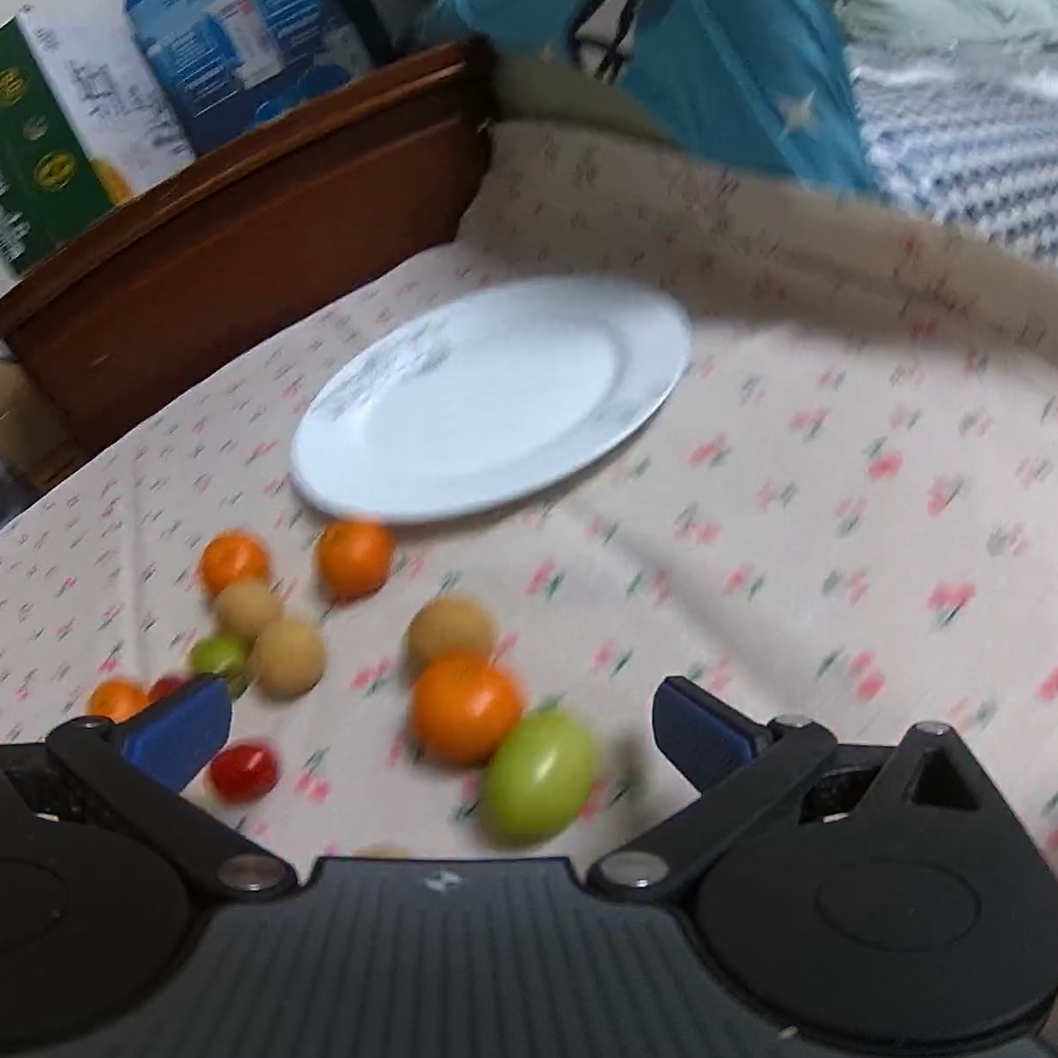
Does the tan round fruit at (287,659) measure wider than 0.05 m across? Nope
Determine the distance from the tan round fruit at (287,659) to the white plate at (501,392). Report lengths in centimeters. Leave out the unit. 16.9
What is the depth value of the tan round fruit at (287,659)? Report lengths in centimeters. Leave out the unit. 21.8
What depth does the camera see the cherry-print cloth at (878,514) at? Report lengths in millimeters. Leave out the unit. 179
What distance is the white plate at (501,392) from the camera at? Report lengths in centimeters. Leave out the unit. 31.4
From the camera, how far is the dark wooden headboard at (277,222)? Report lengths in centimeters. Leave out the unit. 46.2
